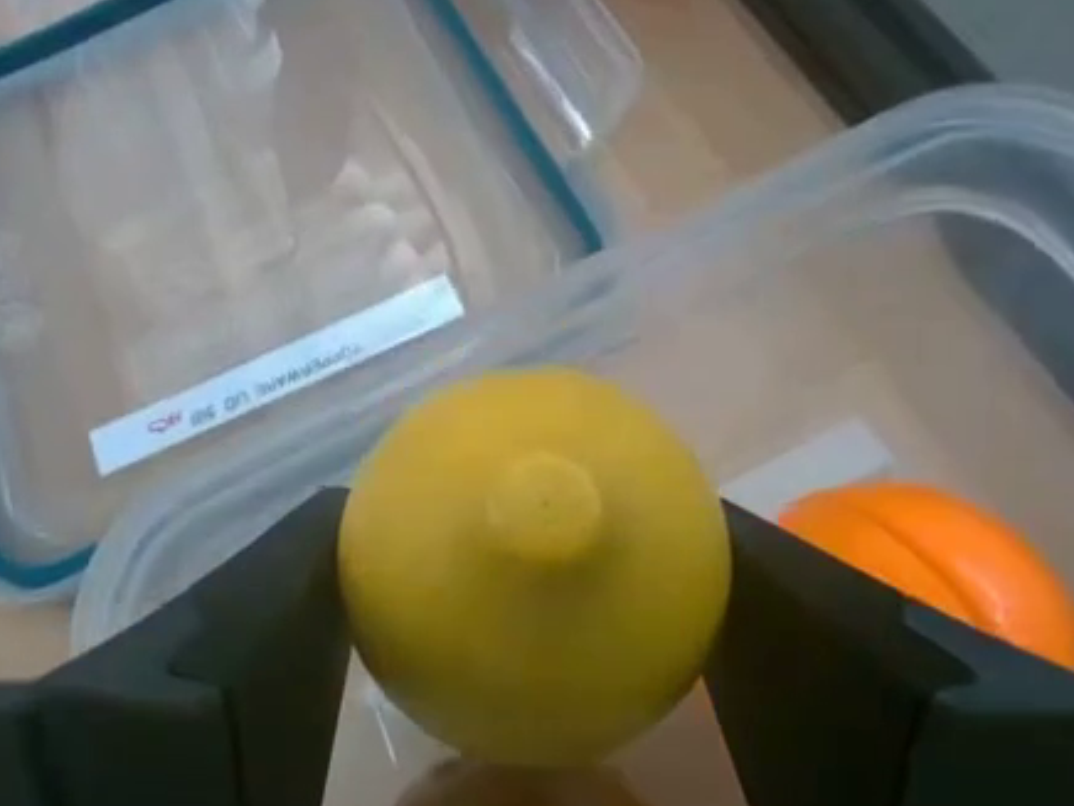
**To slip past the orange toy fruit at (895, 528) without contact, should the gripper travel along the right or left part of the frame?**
left

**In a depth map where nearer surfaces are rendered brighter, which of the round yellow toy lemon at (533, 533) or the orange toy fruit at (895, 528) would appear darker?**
the orange toy fruit

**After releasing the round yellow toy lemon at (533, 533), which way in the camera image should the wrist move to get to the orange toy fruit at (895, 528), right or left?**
right

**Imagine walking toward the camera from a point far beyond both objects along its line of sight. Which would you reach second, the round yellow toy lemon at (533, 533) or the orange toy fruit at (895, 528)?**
the round yellow toy lemon

